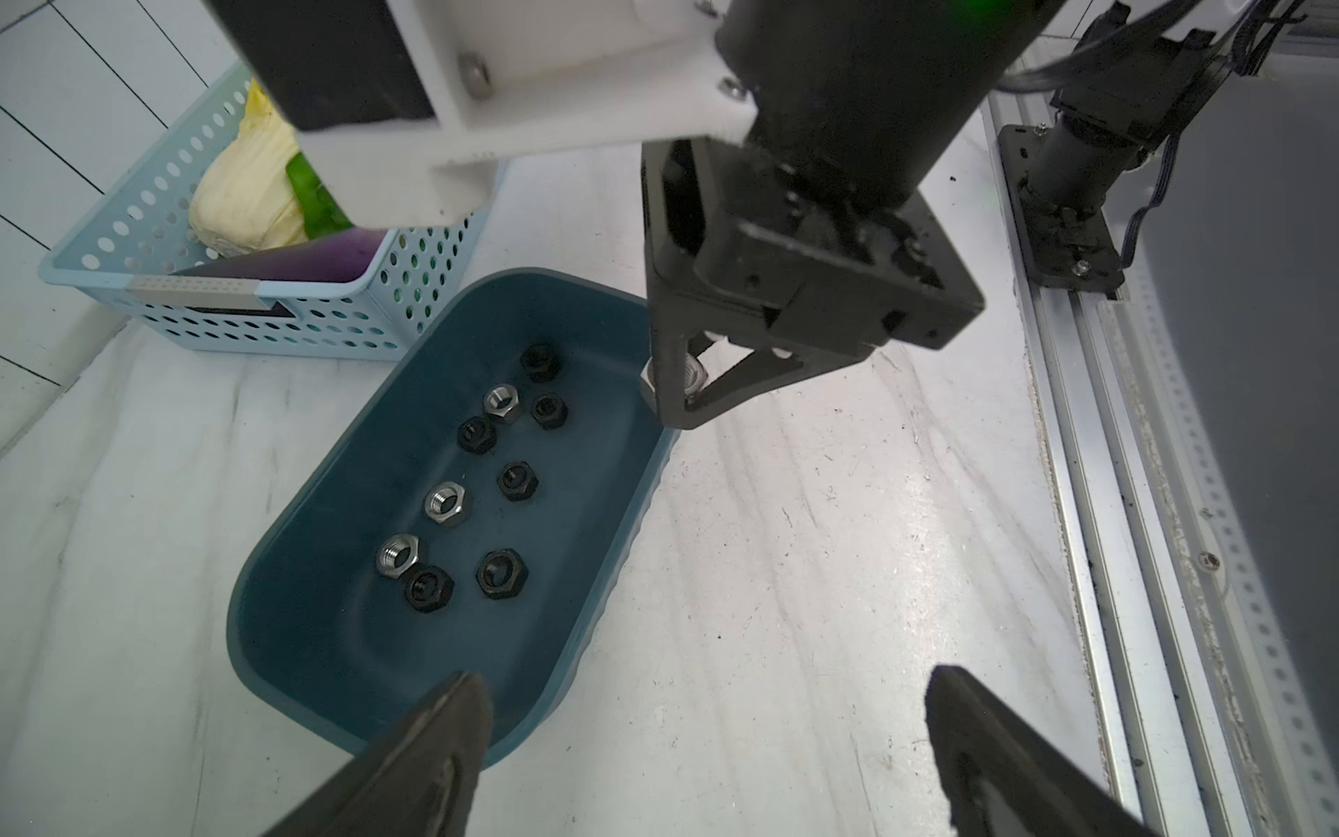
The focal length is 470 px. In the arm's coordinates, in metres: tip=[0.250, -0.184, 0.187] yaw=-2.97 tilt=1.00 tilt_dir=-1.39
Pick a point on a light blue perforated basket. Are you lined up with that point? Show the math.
Light blue perforated basket: pixel (365, 318)
Spot straight below the gripper: (693, 700)
Error right in the picture ≈ -0.205 m
Error up in the picture ≈ 0.196 m
Picture right, in the arm's axes = (cos(yaw), sin(yaw)) = (cos(-2.97), sin(-2.97)) = (-0.985, -0.171)
Picture up, in the arm's axes = (-sin(yaw), cos(yaw)) = (0.171, -0.985)
Move = error right · picture right + error up · picture up = -0.205 · (-0.985, -0.171) + 0.196 · (0.171, -0.985) = (0.235, -0.158) m
Goal = tip + move = (0.250, -0.184) + (0.235, -0.158) = (0.485, -0.342) m
Length of the move = √(0.235² + (-0.158)²) = 0.283 m
Lined up (within 0.02 m)? 0.283 ≥ 0.02, so no
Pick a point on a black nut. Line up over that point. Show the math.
Black nut: pixel (499, 577)
Spot straight below the gripper: (693, 700)
Error right in the picture ≈ -0.111 m
Error up in the picture ≈ 0.058 m
Picture right, in the arm's axes = (cos(yaw), sin(yaw)) = (cos(-2.97), sin(-2.97)) = (-0.985, -0.171)
Picture up, in the arm's axes = (-sin(yaw), cos(yaw)) = (0.171, -0.985)
Move = error right · picture right + error up · picture up = -0.111 · (-0.985, -0.171) + 0.058 · (0.171, -0.985) = (0.119, -0.038) m
Goal = tip + move = (0.250, -0.184) + (0.119, -0.038) = (0.369, -0.222) m
Length of the move = √(0.119² + (-0.038)²) = 0.125 m
Lined up before the move (within 0.02 m)? 0.125 ≥ 0.02, so no
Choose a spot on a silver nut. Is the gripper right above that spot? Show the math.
Silver nut: pixel (397, 556)
Spot straight below the gripper: (693, 700)
Error right in the picture ≈ -0.171 m
Error up in the picture ≈ 0.068 m
Picture right, in the arm's axes = (cos(yaw), sin(yaw)) = (cos(-2.97), sin(-2.97)) = (-0.985, -0.171)
Picture up, in the arm's axes = (-sin(yaw), cos(yaw)) = (0.171, -0.985)
Move = error right · picture right + error up · picture up = -0.171 · (-0.985, -0.171) + 0.068 · (0.171, -0.985) = (0.180, -0.038) m
Goal = tip + move = (0.250, -0.184) + (0.180, -0.038) = (0.430, -0.222) m
Length of the move = √(0.180² + (-0.038)²) = 0.184 m
Lined up (within 0.02 m)? 0.184 ≥ 0.02, so no
